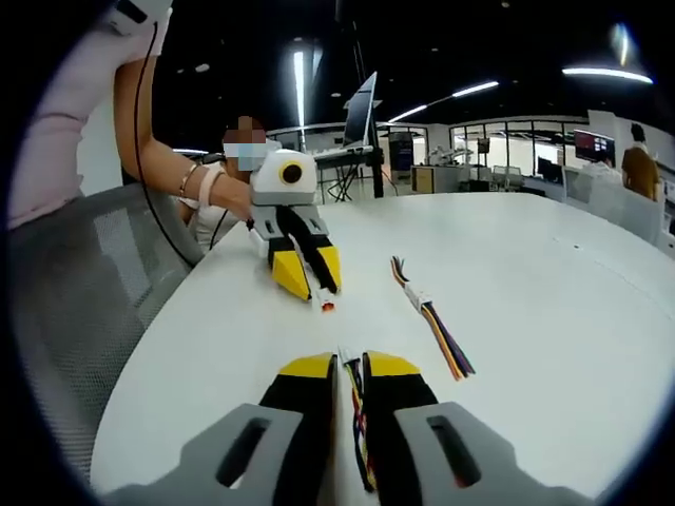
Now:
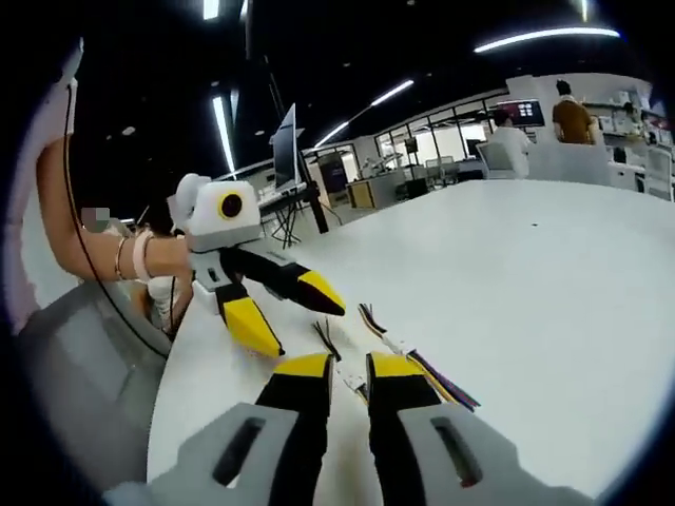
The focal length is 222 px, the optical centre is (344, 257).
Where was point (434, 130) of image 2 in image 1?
[509, 137]
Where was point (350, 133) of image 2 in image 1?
[426, 117]
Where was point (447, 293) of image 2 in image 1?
[475, 273]
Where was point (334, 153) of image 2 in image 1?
[407, 133]
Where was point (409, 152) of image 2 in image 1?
[480, 152]
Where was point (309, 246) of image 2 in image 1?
[360, 206]
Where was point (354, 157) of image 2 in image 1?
[425, 142]
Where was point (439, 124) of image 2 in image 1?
[515, 134]
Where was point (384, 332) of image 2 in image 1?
[407, 281]
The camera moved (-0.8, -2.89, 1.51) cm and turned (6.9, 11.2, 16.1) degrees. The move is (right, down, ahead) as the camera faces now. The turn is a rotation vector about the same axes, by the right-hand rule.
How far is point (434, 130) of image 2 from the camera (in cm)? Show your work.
Same point in image 1: (509, 137)
Lens distortion: too large to triangulate
Estimated depth ≈ 502.1 cm
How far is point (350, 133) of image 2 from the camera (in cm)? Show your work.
Same point in image 1: (426, 117)
Lens distortion: too large to triangulate
Estimated depth ≈ 543.1 cm
